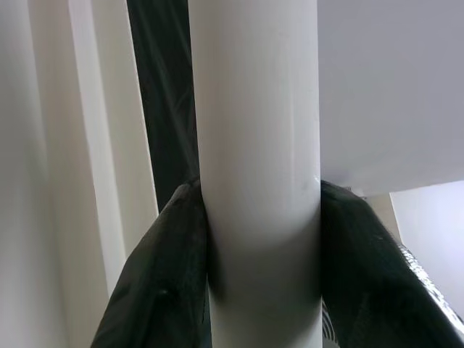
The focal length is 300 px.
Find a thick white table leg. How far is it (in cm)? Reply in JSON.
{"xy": [255, 46], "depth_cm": 6.5}
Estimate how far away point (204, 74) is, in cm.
7.0
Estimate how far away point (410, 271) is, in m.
0.06
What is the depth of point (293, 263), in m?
0.07
